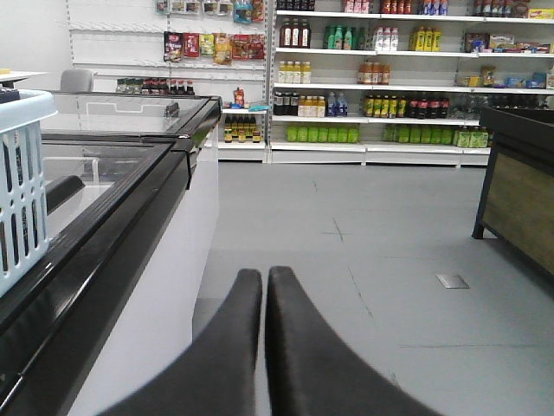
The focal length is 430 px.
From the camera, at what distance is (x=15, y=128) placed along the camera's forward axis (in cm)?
33.2

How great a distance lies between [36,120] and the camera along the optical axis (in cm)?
34.8

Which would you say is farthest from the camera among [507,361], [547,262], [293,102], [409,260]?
[293,102]

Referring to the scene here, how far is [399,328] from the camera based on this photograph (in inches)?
67.27

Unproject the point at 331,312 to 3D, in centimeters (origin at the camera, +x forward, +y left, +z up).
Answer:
(179.4, -27.1, -51.7)

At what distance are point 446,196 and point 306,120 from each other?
55.78 inches

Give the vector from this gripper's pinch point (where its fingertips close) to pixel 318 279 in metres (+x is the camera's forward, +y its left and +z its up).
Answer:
(1.923, -0.251, -0.402)

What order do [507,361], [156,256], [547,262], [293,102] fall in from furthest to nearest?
[293,102] > [547,262] > [507,361] > [156,256]

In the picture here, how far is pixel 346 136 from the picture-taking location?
4211mm

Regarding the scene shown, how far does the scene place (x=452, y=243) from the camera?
97.71 inches

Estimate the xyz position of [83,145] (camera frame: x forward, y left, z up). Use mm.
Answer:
(930, 396, 95)

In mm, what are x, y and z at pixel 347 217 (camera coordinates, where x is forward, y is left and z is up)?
(2812, -534, -191)

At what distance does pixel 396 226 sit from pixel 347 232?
354 mm

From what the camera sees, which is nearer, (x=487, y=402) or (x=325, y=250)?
(x=487, y=402)

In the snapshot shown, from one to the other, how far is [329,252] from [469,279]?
2.272ft

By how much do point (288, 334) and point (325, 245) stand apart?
7.774 ft

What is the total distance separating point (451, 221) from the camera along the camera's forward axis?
9.231ft

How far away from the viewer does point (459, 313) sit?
5.974 feet

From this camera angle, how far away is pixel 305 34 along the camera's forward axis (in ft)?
12.481

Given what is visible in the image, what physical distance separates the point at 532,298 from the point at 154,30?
3.654 m

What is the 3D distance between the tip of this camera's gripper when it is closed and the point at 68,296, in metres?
0.286

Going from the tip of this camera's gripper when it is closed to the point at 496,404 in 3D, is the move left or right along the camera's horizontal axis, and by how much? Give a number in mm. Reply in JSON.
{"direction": "right", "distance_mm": 727}

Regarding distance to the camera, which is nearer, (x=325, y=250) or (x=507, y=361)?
(x=507, y=361)

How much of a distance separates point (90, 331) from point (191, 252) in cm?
77.8

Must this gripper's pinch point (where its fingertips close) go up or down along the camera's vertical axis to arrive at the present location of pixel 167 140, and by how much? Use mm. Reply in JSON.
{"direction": "up", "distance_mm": 136}

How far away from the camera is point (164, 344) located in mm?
775

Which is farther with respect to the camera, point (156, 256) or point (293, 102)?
point (293, 102)
